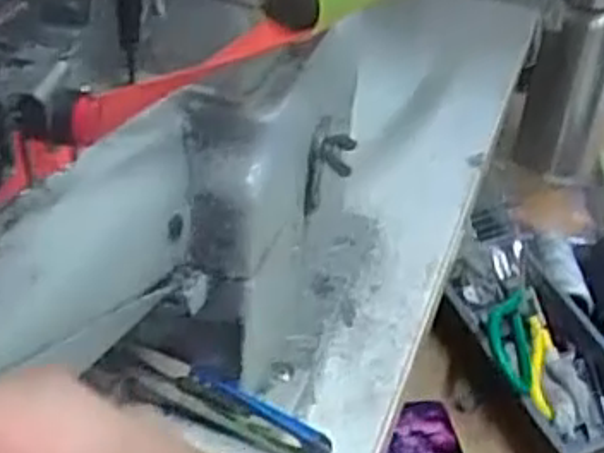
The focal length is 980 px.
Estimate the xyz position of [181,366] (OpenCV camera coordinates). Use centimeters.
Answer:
(-6.2, 7.1, 50.4)

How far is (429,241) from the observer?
26.30 inches

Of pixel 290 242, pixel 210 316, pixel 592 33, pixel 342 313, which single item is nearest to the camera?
pixel 210 316

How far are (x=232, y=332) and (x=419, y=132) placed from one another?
0.328m

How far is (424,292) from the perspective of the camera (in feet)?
2.039

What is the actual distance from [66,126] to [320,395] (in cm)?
28.7

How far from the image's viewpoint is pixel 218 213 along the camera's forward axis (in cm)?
44.4

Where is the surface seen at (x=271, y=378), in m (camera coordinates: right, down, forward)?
(-0.016, 0.082, 0.538)

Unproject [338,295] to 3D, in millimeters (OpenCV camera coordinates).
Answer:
(22, 42, 599)

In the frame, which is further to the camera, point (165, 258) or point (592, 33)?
point (592, 33)

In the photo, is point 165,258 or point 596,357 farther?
point 596,357

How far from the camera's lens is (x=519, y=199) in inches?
44.84

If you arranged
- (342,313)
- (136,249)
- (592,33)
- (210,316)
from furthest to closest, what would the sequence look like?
1. (592,33)
2. (342,313)
3. (210,316)
4. (136,249)

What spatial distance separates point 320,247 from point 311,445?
15.7 centimetres

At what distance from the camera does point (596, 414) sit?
0.847m

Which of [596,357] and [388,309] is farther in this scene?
[596,357]

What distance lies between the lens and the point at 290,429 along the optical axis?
500 mm

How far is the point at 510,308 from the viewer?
0.898m

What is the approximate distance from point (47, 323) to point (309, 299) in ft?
0.778

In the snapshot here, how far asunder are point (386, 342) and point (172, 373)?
5.49 inches

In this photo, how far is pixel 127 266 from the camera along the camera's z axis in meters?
0.414

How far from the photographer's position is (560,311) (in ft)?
3.072

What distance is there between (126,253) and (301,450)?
0.509 ft
